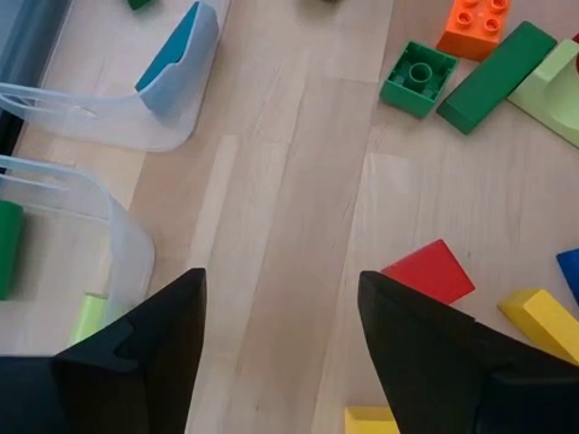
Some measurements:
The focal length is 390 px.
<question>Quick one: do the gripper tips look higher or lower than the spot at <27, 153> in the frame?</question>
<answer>Lower</answer>
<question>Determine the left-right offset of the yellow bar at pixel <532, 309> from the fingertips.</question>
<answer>Right: 13.8 cm</answer>
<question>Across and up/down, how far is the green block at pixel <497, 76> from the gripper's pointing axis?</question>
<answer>Right: 14.6 cm / up: 5.8 cm</answer>
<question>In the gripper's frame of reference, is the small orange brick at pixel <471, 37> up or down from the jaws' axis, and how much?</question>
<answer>Up: 8.0 cm</answer>
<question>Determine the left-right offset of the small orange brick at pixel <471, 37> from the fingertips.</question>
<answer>Right: 13.2 cm</answer>
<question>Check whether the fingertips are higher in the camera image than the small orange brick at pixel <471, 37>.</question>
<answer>No</answer>
